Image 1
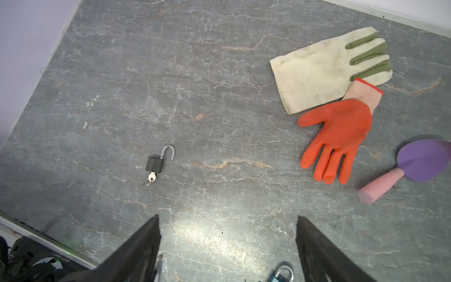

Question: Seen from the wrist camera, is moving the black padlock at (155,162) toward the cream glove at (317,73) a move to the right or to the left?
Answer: Right

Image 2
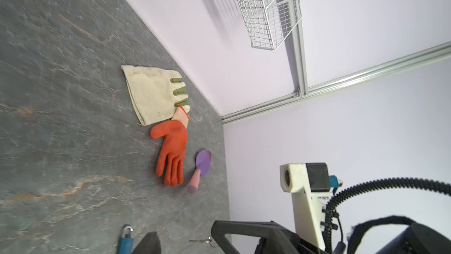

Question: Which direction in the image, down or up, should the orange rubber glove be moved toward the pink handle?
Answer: Down

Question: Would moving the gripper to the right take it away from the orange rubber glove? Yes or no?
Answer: Yes

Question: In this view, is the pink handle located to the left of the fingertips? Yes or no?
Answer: Yes

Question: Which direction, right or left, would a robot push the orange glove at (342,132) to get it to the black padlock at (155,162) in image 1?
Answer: Left

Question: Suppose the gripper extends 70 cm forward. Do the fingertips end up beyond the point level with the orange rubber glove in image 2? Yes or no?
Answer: Yes

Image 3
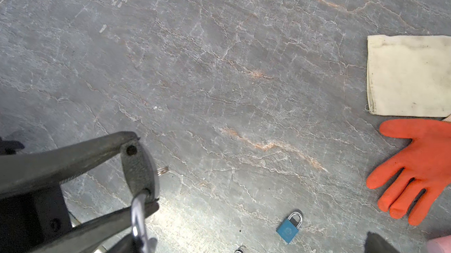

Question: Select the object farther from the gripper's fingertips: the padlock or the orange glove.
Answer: The orange glove

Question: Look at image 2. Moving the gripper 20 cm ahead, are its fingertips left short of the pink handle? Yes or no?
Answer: Yes

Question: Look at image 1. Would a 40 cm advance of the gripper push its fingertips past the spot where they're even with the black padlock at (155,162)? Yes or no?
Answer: Yes

